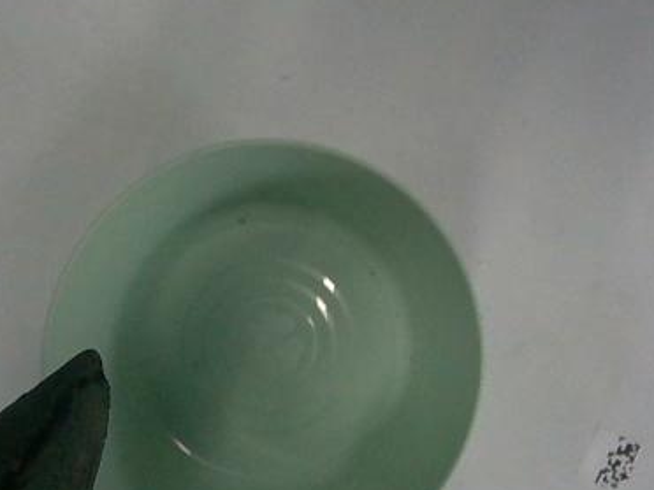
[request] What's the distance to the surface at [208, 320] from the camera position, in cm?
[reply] Approximately 23.2 cm.
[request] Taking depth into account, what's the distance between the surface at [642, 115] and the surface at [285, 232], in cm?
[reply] My estimate is 13.8 cm.
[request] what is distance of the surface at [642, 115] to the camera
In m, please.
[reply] About 0.257 m.
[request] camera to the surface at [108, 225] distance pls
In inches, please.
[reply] Close to 8.1 in.
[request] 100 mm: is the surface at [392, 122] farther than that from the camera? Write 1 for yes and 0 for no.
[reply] 1
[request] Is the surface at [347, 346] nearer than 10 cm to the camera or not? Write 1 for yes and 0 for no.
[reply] 0
